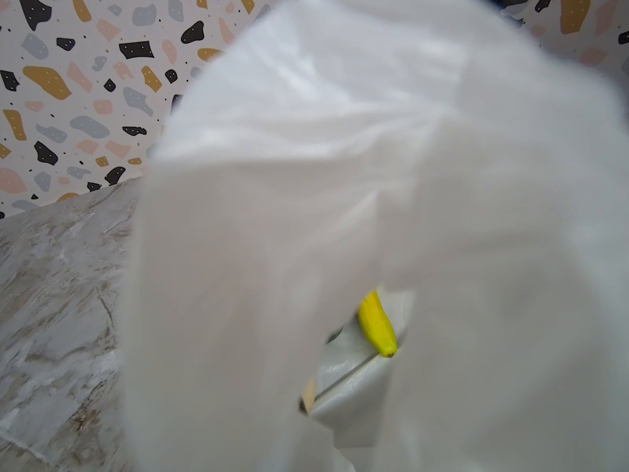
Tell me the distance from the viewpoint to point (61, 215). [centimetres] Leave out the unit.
45.5
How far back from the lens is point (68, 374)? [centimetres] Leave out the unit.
25.1
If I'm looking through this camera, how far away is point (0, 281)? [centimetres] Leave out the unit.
34.6
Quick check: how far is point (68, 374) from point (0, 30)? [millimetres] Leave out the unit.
506
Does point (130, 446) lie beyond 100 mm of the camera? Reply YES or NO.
YES
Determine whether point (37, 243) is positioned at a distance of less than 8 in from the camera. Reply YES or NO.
NO
